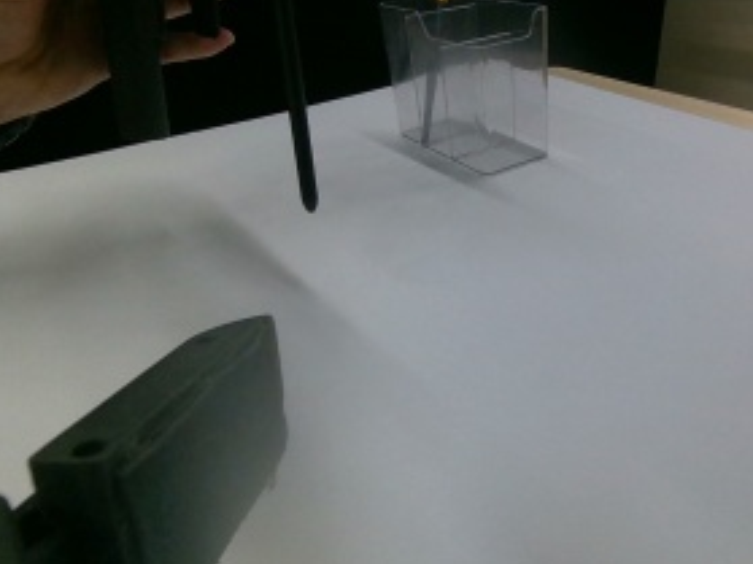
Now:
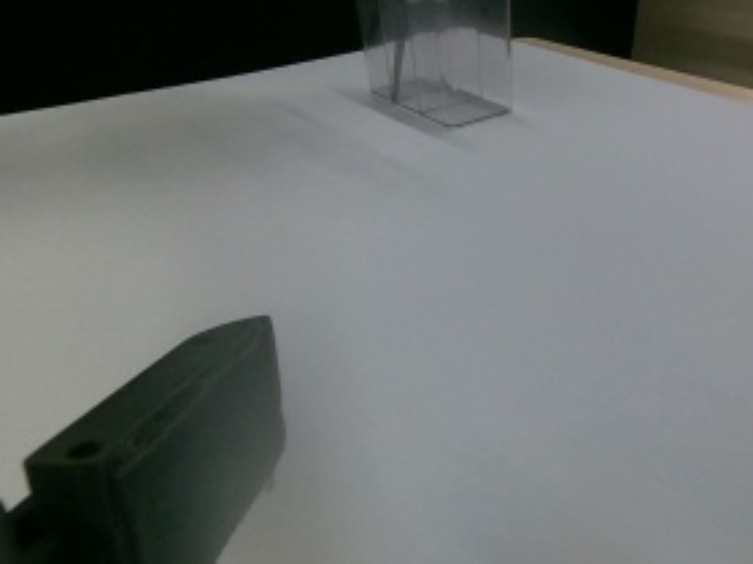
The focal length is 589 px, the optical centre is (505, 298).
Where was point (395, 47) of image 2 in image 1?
[426, 89]
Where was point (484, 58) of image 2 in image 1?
[519, 100]
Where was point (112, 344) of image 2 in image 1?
hidden
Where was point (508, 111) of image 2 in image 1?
[544, 156]
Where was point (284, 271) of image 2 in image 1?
[315, 347]
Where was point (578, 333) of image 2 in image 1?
[644, 428]
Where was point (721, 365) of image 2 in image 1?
out of view
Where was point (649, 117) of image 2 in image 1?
[694, 158]
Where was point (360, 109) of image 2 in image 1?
[390, 154]
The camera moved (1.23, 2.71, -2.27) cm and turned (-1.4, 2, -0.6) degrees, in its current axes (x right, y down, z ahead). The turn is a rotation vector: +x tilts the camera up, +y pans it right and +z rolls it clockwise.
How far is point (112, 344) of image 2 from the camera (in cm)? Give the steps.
Same point in image 1: hidden, so can't triangulate
Depth by eye: about 23.5 cm
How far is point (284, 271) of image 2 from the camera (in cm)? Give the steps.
Same point in image 1: (315, 347)
Lens distortion: small
With the camera's turn undone = (315, 347) rotated by (1.4, -2, 0.6) degrees = (292, 331)
Disparity in y = 331 - 271 = 60 px
Pixels from centre = 331 - 298 = 33 px
Depth = (focal length * move down - pixels from centre * move ahead) / disparity = (589 * 2.71 - 33 * (-2.27)) / 60 = (1596.19 - (-74.91)) / 60 = 1671.1 / 60 = 27.9 cm
